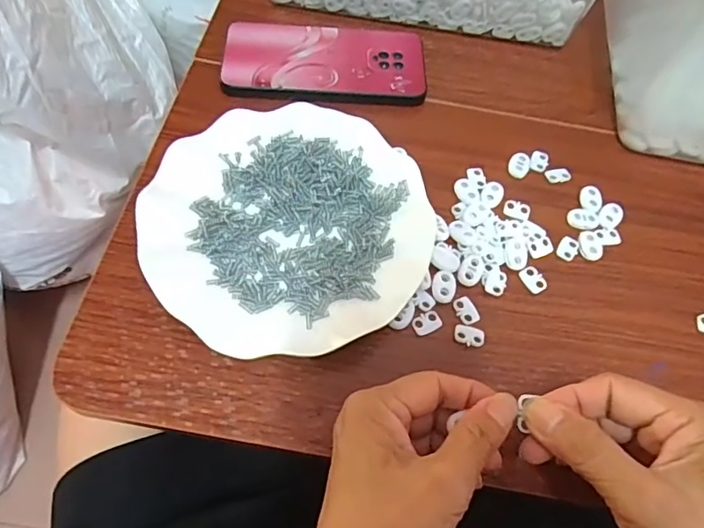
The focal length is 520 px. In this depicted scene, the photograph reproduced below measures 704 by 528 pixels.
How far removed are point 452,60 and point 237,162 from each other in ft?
0.730

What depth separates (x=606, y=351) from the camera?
33.3 cm

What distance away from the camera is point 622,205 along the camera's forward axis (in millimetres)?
383

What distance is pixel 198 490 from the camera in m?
0.381

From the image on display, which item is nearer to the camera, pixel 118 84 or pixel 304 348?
pixel 304 348

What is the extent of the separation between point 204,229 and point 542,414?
23.0 cm

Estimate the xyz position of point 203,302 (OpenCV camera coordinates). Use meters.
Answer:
(-0.089, 0.023, 0.312)

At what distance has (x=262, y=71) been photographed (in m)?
0.410

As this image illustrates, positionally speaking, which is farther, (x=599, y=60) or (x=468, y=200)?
(x=599, y=60)

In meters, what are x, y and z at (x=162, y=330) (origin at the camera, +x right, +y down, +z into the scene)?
(-0.117, 0.041, 0.319)

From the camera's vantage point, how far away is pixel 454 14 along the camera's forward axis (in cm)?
45.3

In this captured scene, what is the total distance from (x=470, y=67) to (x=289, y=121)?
18.3 centimetres

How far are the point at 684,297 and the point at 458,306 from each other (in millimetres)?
162

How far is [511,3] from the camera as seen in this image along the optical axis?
43.6 cm

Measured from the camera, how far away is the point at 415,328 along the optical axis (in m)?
0.329

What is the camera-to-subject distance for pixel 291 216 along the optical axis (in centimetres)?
35.5

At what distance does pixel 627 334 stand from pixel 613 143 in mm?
166

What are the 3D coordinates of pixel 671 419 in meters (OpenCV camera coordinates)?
(0.144, 0.070, 0.234)

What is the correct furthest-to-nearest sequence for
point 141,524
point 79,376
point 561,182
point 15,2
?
point 15,2, point 561,182, point 141,524, point 79,376

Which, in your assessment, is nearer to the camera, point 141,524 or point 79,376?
point 79,376

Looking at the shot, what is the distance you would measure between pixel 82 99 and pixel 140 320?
0.413 m

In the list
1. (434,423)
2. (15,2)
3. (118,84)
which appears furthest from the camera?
(118,84)

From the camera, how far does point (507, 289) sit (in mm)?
347
